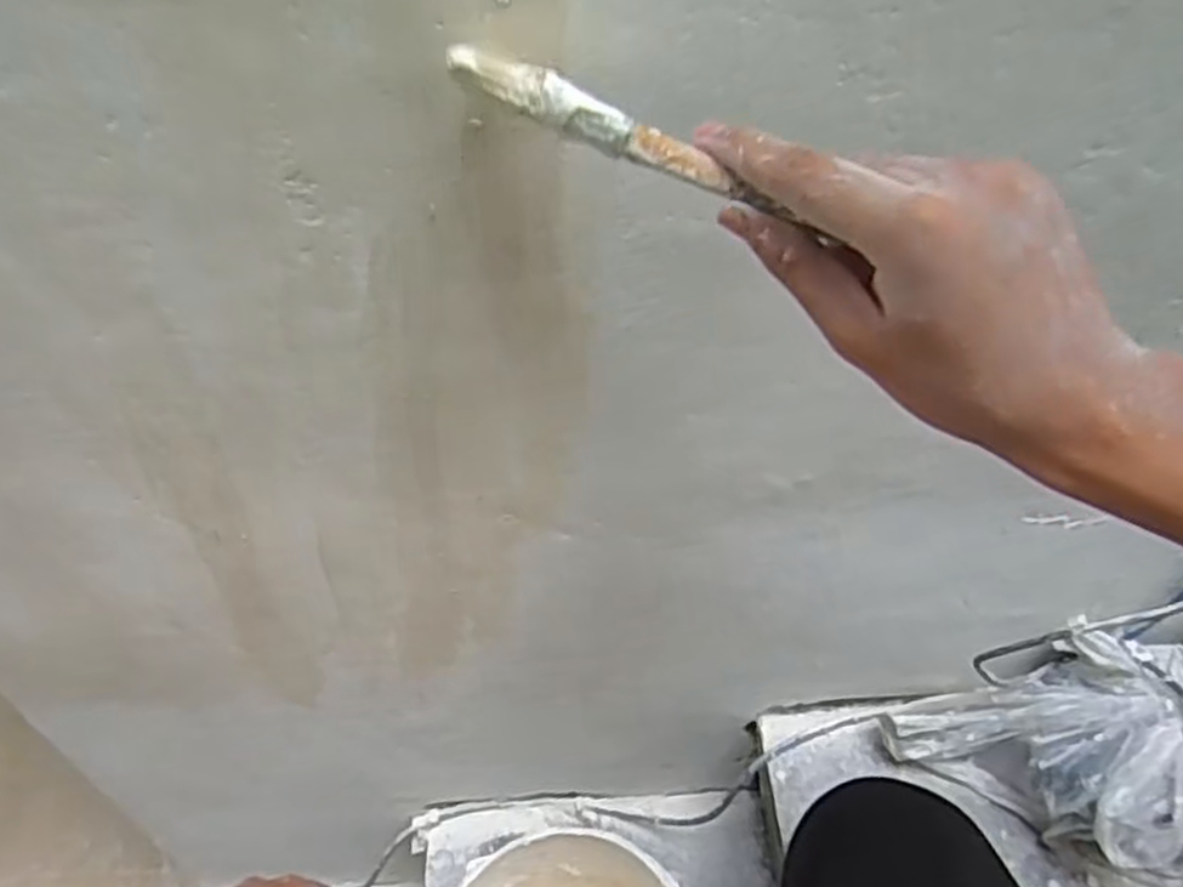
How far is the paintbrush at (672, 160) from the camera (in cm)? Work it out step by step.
Opposite edges: (452, 45), (825, 246)
Actual size across the view ≈ 14.3 cm
Apparent size = √((825 - 452)² + (246 - 45)²) = 424 px
Focal length ≈ 880 px
Depth = focal length · actual size / apparent size = 880 · 14.3 / 424 = 29.7 cm
